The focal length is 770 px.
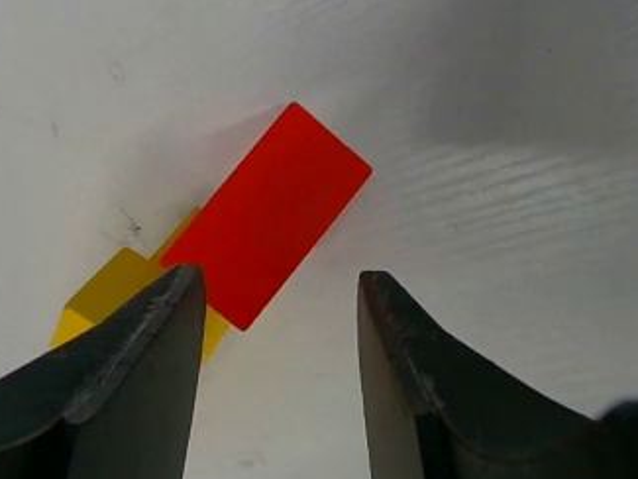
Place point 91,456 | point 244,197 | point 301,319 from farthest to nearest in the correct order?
point 301,319 → point 244,197 → point 91,456

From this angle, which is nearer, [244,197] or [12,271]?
[244,197]

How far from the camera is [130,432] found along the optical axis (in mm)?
95

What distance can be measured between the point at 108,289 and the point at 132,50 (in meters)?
0.06

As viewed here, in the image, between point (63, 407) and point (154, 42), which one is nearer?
point (63, 407)

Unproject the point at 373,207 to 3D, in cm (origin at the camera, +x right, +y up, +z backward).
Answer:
(1.3, 0.8, -18.5)

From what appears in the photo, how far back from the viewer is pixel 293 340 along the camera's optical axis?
21.9 centimetres

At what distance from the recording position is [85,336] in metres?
0.11

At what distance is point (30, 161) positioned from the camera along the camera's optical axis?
0.704ft

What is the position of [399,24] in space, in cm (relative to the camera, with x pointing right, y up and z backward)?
(1.7, 4.5, -15.8)

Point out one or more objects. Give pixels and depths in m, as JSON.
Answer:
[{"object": "red block", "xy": [267, 214], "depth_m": 0.165}]

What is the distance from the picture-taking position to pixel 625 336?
0.18m

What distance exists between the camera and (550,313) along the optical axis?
18.5 cm

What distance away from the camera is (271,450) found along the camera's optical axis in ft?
0.81

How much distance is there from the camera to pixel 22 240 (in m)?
0.23

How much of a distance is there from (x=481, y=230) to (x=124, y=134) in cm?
9.4

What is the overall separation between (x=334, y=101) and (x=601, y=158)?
59 mm

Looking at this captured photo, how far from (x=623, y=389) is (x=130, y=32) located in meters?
0.15
